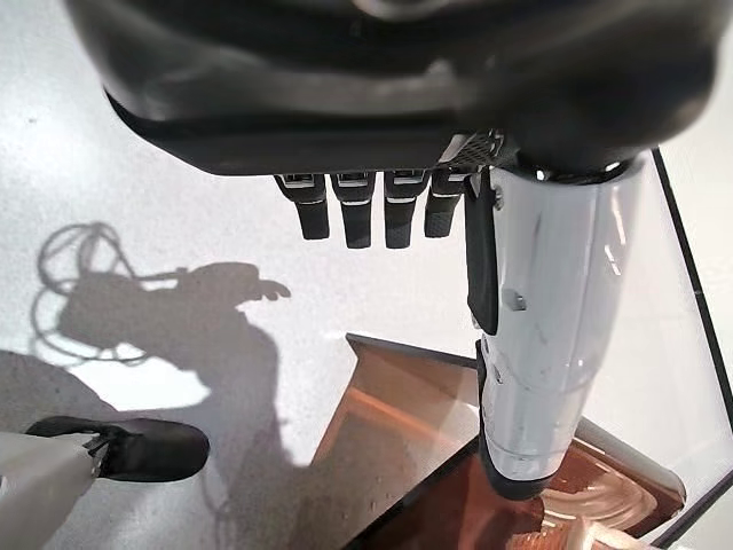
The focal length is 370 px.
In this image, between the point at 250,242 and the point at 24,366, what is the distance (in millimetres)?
287

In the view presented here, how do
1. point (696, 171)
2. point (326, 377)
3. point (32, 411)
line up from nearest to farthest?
point (32, 411)
point (326, 377)
point (696, 171)

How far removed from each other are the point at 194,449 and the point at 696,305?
5.245 feet

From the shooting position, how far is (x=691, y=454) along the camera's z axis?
110.7 centimetres

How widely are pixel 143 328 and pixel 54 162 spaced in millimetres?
240

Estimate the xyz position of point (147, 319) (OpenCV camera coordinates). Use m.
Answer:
(-0.287, 0.065, 0.469)

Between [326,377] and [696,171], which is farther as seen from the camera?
[696,171]

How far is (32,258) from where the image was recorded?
435mm

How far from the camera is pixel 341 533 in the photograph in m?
0.52

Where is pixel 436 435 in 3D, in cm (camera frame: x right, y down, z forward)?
(10.9, 29.3, 64.7)

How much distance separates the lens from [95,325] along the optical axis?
444 mm

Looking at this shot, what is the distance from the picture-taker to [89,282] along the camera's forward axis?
45.3cm

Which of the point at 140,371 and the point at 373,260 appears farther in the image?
the point at 373,260

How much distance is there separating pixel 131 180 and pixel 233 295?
0.20 metres

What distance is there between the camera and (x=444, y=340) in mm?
707

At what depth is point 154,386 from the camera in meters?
0.46

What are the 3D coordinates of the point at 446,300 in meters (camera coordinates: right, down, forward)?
(0.141, 0.065, 0.734)

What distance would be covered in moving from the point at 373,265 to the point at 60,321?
0.44 m

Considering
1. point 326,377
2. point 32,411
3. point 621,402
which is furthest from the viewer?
point 621,402

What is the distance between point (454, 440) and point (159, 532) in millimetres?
455

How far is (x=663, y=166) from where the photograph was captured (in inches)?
51.53

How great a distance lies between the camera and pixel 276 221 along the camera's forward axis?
583 millimetres
